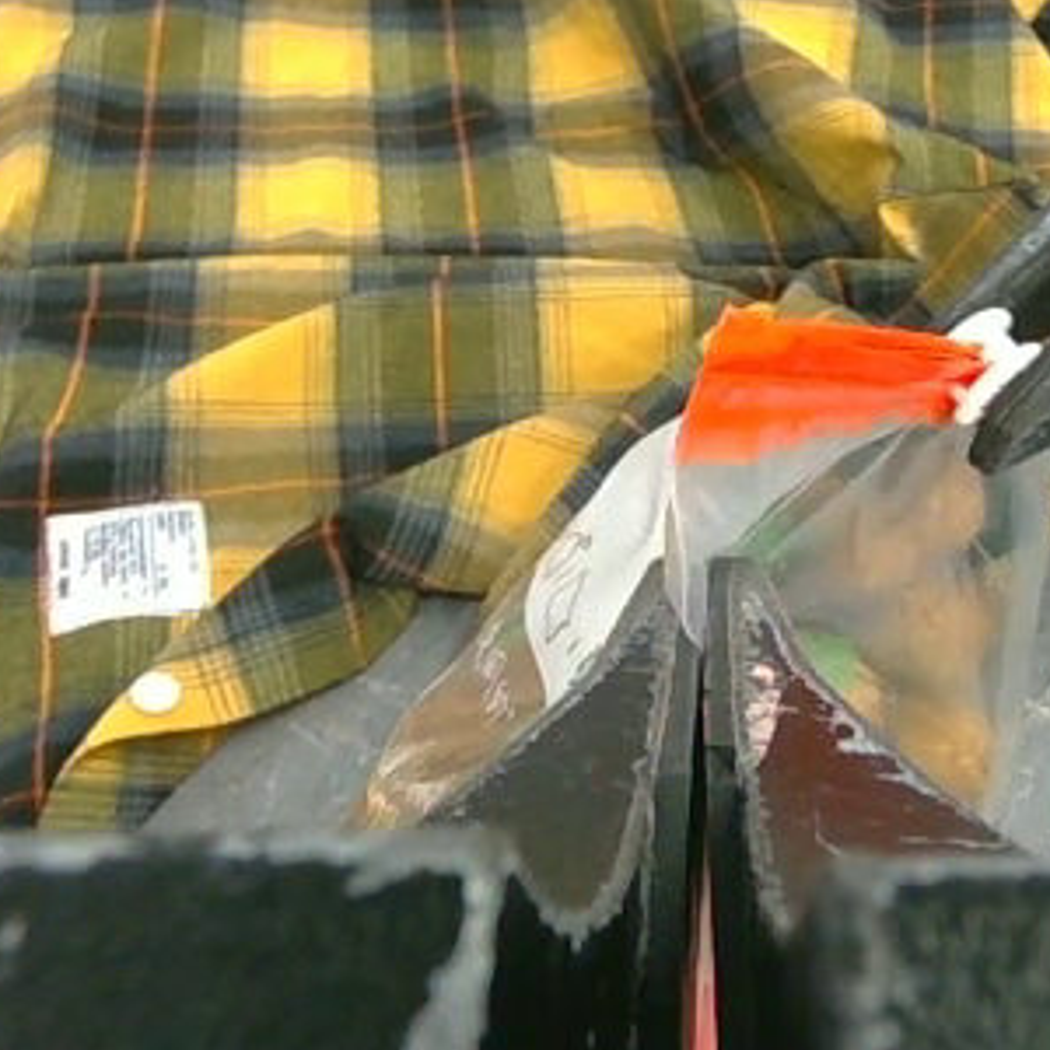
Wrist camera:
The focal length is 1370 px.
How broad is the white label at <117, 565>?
48 millimetres

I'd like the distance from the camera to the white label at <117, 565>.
429 millimetres

